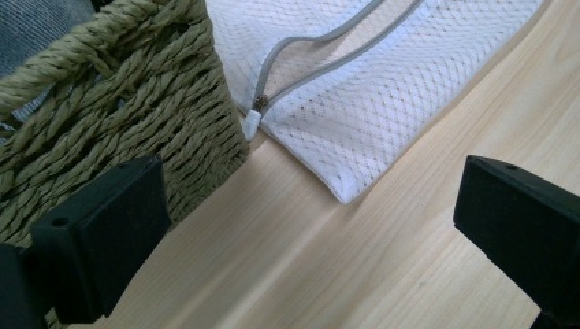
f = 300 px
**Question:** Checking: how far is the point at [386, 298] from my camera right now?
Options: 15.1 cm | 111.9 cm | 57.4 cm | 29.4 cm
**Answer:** 15.1 cm

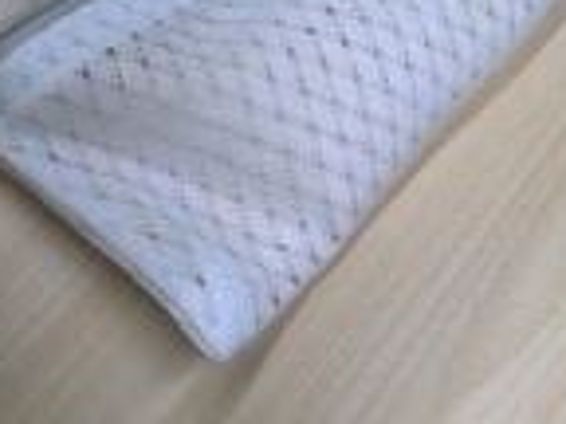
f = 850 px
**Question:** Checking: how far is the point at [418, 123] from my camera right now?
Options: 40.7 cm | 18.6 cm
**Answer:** 18.6 cm

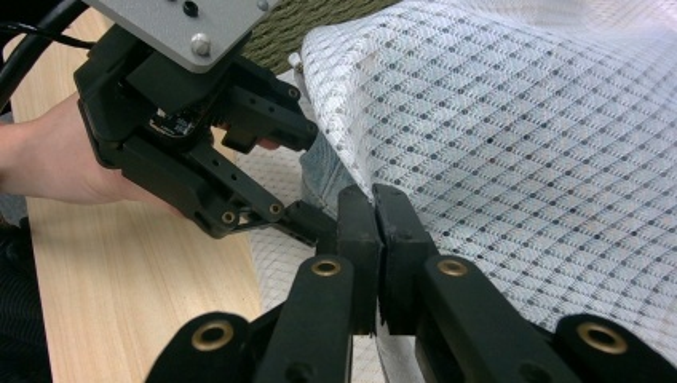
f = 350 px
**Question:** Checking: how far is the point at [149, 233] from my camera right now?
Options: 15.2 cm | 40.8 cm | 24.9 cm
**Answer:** 24.9 cm

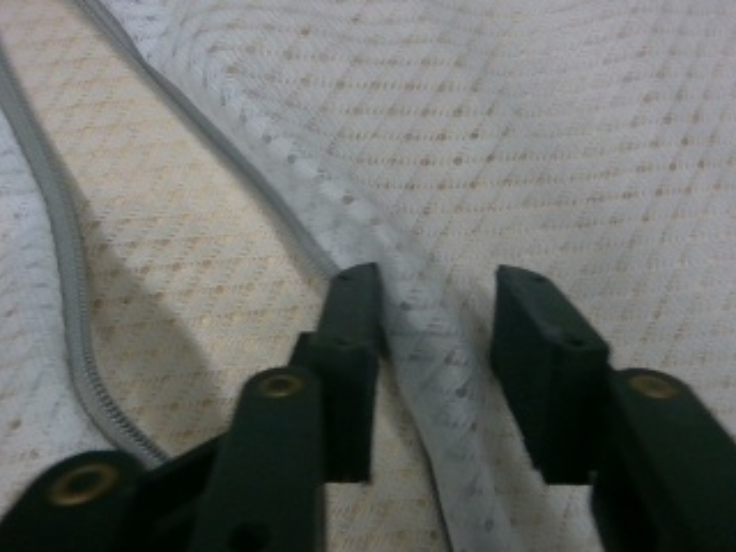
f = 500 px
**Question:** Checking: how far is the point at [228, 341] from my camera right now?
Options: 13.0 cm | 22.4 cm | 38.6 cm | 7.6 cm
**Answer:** 13.0 cm

